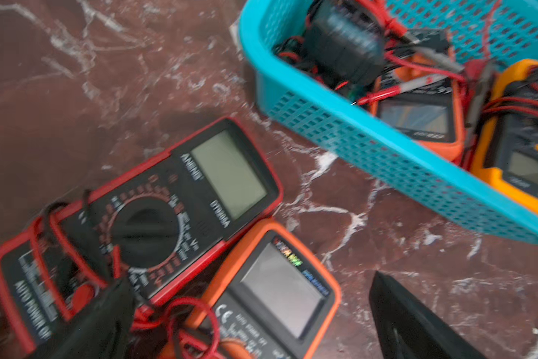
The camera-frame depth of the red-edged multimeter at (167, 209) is 0.180 metres.
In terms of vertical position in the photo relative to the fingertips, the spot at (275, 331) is further down.
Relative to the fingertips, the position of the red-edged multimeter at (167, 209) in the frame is higher.
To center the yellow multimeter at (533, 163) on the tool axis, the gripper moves 0.245 metres right and 0.023 metres down.
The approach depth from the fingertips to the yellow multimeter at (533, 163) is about 0.124 metres.
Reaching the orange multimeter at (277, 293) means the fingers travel 0.018 metres right, 0.077 metres down and 0.049 metres forward.
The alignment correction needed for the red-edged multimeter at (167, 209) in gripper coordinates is 0.061 metres left and 0.032 metres down.
